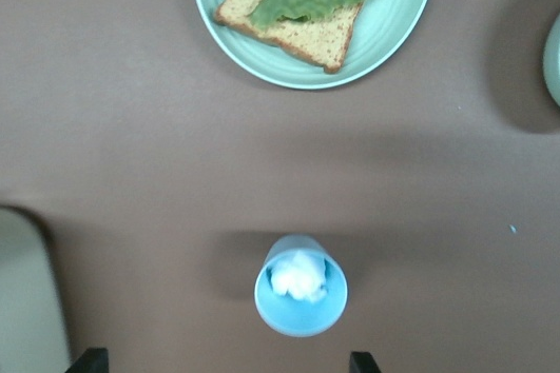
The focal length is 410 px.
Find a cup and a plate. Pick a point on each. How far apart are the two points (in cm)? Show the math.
Cup: pixel (292, 317), depth ≈ 37.3 cm
Plate: pixel (386, 20), depth ≈ 35.1 cm
Difference across the image ≈ 27.4 cm
Depth difference = 37.3 - 35.1 = 2.2 cm
Distance = √(difference across the image² + depth difference²) = √(27.4² + 2.2²) = 27.5 cm
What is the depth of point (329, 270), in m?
0.383
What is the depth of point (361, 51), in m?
0.358
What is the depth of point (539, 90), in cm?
36.9
